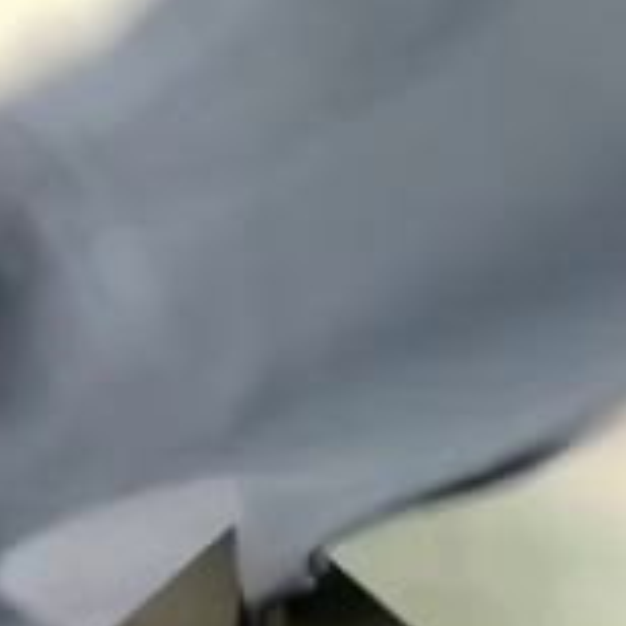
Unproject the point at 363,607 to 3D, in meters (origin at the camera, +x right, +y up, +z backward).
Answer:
(0.008, -0.047, -0.147)

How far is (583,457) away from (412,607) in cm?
9.6

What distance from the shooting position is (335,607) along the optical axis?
0.479 feet

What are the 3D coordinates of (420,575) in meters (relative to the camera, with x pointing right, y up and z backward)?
(0.042, -0.102, -0.360)

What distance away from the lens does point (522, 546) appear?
335mm

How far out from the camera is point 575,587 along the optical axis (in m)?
0.33

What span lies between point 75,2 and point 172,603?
349 mm

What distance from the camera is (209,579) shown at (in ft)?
0.52

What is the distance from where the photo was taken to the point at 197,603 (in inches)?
5.75

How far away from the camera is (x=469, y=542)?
347 millimetres

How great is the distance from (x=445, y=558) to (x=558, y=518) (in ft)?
0.16

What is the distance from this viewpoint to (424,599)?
360mm

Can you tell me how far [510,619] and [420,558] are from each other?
0.130 feet

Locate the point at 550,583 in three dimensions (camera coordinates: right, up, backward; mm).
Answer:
(84, -95, -330)

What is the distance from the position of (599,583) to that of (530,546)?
0.03m

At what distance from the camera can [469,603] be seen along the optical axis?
0.35 m

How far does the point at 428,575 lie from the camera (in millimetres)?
358

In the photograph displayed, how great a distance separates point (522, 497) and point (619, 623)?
0.05 m
